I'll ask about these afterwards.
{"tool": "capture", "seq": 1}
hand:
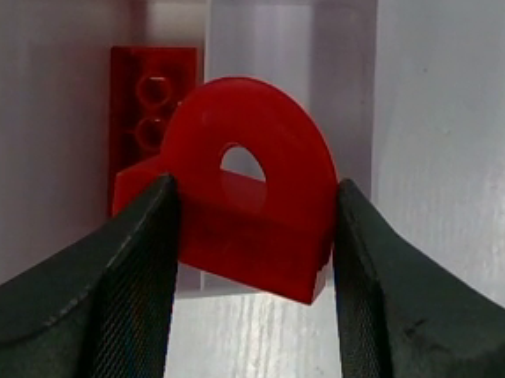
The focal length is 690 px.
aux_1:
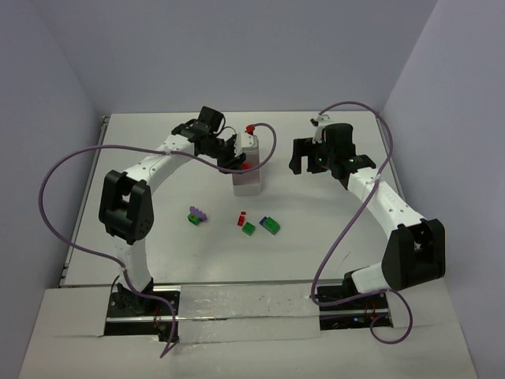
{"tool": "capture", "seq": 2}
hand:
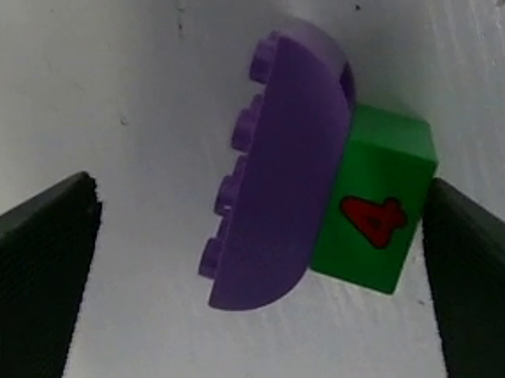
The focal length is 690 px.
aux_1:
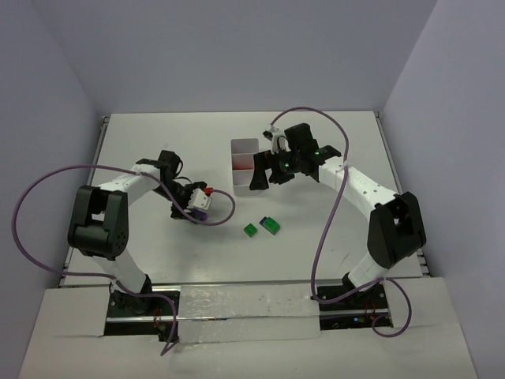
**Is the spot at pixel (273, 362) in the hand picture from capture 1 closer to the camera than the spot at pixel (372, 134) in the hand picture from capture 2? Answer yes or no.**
No

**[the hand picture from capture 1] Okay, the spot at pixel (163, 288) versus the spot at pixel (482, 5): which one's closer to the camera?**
spot at pixel (163, 288)

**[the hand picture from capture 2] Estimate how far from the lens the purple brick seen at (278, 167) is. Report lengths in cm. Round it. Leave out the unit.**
14

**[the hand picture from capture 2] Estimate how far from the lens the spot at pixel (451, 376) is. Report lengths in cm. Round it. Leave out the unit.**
13

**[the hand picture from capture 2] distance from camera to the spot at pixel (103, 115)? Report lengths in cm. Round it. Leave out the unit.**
18

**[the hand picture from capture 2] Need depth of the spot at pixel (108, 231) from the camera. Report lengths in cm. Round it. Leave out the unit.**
19

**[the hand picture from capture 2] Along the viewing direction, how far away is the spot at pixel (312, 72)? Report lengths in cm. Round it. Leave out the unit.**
14

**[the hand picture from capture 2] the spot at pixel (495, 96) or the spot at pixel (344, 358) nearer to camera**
spot at pixel (495, 96)

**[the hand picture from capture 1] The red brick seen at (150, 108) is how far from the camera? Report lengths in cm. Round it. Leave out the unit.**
25

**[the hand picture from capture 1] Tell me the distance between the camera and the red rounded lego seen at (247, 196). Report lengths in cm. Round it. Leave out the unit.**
15

